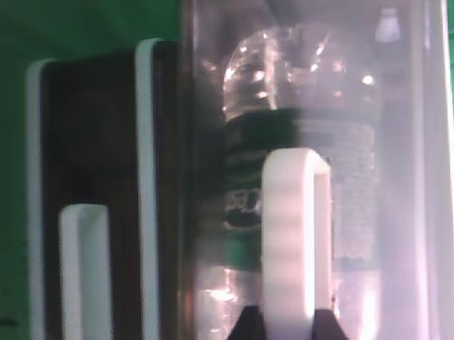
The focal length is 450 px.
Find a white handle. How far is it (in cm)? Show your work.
Position in the image: (85, 278)
Edges: (62, 283), (111, 281)
Apparent span = sqrt((111 - 62)**2 + (283 - 281)**2) = 49 px
Real span ~ 3.2 cm
Distance from the camera = focal length * real span / apparent span = 450 * 3.2 / 49 = 29.4 cm
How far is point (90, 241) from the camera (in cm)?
29.5
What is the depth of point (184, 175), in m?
0.294
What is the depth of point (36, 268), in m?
0.319
